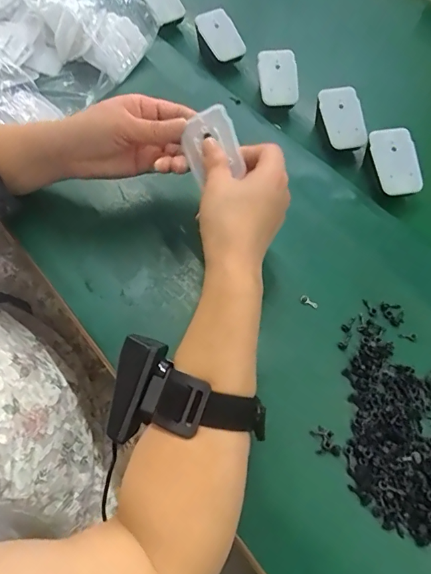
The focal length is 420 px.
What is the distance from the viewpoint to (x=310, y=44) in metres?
0.819

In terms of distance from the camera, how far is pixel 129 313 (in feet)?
1.174

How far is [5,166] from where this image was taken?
1.170 feet

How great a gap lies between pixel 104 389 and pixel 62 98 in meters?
0.327

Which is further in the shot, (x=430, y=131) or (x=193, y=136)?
(x=430, y=131)

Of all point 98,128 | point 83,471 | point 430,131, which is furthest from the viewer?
point 430,131

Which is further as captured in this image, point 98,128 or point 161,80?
point 161,80

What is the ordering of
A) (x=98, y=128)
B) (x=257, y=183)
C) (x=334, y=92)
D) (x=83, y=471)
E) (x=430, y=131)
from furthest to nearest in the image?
1. (x=430, y=131)
2. (x=334, y=92)
3. (x=83, y=471)
4. (x=98, y=128)
5. (x=257, y=183)

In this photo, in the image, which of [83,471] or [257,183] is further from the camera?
[83,471]

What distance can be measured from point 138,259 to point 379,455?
0.824 ft

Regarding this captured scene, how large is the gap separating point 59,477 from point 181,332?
165 mm

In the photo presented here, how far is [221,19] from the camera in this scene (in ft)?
1.639

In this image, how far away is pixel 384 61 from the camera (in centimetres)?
74.6

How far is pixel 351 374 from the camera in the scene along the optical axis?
0.333m

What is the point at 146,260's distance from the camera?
0.382m

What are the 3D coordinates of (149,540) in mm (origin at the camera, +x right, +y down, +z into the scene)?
(-36, 139, 228)

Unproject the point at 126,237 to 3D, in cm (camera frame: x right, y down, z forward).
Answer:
(-8.3, -4.6, 39.2)

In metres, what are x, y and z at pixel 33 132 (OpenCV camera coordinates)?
(-0.151, -0.129, 0.347)

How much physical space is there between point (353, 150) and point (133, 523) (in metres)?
0.395

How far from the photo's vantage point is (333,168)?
0.440m

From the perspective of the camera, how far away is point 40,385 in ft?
1.223

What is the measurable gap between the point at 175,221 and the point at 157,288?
0.076 meters

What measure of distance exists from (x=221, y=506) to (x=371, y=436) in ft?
0.426
